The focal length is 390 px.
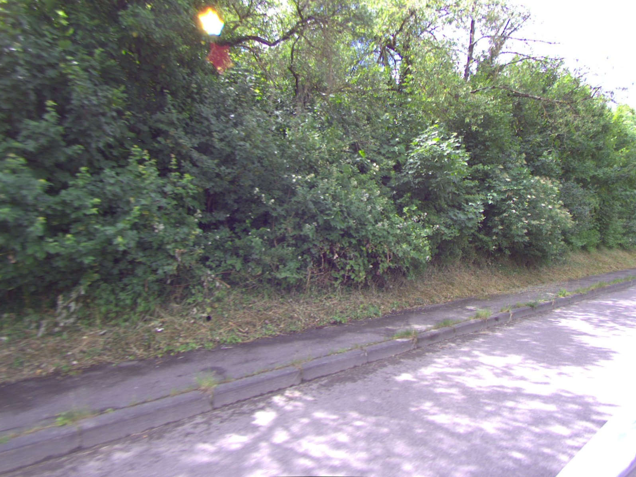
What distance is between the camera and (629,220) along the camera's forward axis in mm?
20890

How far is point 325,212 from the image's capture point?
22.3 feet

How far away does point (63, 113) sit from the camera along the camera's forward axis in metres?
4.37

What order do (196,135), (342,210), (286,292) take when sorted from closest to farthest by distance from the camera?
(196,135) → (286,292) → (342,210)

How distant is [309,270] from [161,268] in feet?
8.19

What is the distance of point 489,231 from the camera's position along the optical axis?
11.7 meters

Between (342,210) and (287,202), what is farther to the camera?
(342,210)

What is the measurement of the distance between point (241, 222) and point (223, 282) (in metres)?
1.10

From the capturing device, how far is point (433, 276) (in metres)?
9.34

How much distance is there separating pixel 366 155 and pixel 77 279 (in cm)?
615

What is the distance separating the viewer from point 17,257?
12.5 feet

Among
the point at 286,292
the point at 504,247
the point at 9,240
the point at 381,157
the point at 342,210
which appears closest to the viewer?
the point at 9,240

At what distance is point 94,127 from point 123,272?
1.78 metres

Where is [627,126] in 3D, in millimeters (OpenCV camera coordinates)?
(17457, -6106, 22127)

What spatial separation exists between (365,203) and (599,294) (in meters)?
7.22

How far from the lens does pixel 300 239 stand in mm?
6776

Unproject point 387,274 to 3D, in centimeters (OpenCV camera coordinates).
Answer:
(146, 74, 830)

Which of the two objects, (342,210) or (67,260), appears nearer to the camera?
(67,260)

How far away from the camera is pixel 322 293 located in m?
7.07

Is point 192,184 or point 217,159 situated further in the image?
point 217,159

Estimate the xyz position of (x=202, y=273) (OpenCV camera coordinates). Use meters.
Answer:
(-1.62, 0.47, 5.55)

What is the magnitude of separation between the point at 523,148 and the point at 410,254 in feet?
29.3

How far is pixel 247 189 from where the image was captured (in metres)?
6.15
